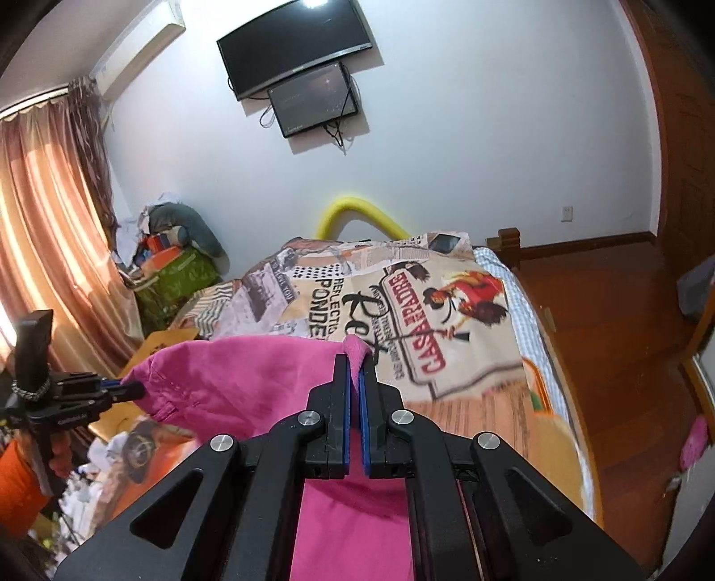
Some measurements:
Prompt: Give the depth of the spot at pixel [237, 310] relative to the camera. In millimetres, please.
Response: 724

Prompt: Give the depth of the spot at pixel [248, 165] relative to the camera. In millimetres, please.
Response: 1350

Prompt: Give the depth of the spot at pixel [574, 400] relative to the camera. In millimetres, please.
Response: 348

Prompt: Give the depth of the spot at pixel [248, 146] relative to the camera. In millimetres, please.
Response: 1289

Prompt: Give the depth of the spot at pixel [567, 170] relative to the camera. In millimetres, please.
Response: 1018

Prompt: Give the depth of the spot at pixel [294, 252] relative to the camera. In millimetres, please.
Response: 758

